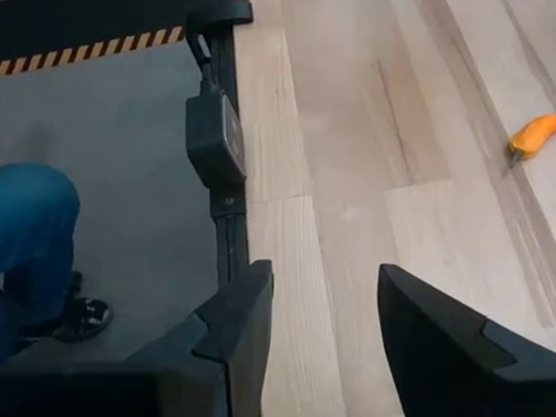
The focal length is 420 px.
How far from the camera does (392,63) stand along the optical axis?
32.4cm

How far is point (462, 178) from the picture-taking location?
27.0 cm

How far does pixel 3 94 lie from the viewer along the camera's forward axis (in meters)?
1.583

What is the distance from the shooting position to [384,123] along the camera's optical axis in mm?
298

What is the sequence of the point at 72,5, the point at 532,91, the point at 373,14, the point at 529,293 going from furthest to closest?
the point at 72,5 → the point at 373,14 → the point at 532,91 → the point at 529,293

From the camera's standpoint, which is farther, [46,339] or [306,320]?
[46,339]

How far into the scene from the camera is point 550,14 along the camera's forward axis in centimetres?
32.7

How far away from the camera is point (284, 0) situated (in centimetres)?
37.4

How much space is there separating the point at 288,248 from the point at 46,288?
26.37 inches

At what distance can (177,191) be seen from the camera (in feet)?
4.243

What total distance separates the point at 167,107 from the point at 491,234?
1.356 m

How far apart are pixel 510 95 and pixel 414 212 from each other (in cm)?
12.1

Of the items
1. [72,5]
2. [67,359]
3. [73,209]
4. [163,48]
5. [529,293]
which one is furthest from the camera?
[72,5]

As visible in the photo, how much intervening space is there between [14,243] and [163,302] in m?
0.556

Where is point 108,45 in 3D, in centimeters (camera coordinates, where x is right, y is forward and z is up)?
(-65.3, 161.9, 62.9)

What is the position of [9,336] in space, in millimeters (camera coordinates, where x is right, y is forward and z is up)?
(-426, 670, -204)

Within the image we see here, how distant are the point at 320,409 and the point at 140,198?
3.873ft

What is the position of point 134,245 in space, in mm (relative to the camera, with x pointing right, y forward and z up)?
(-421, 1235, -109)

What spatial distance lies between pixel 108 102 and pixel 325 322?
147.8 centimetres

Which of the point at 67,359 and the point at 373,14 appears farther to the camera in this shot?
the point at 67,359

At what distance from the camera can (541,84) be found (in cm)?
29.7

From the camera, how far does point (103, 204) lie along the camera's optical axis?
1.311 meters

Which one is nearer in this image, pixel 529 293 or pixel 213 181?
pixel 529 293
